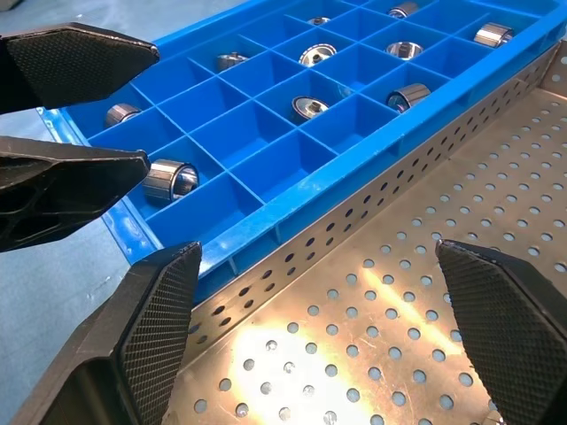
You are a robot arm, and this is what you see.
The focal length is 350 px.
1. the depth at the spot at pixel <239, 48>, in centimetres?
35.8
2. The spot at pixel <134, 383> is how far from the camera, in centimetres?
6.1
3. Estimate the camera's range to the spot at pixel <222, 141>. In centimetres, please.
28.5
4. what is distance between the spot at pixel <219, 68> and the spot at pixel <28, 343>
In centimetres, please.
28.2
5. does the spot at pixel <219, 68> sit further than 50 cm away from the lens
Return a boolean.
false
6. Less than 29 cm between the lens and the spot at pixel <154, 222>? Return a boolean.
true
